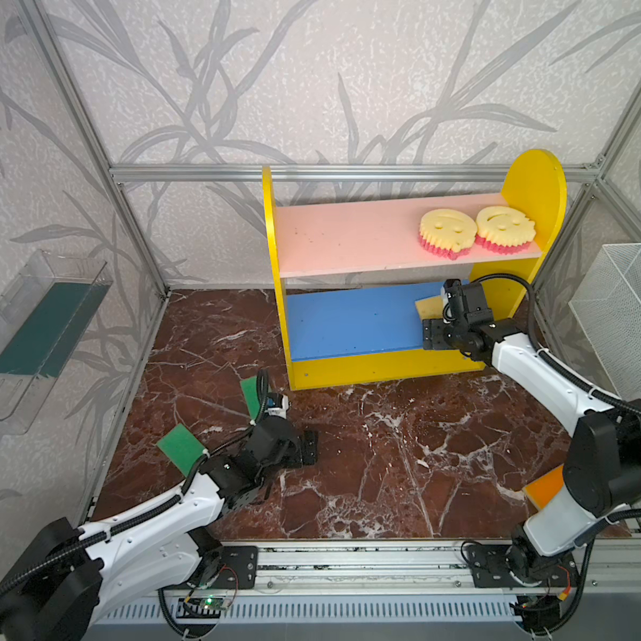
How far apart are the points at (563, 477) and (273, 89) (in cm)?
88.5
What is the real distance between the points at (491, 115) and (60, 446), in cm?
118.3
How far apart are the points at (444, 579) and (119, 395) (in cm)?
88.4
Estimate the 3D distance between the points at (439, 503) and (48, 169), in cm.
105.7
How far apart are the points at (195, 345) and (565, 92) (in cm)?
108.2
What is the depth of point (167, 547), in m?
0.596
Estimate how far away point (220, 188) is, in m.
1.021
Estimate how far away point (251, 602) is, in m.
0.717
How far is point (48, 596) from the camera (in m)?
0.408
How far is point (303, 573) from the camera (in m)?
0.751
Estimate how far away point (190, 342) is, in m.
1.107
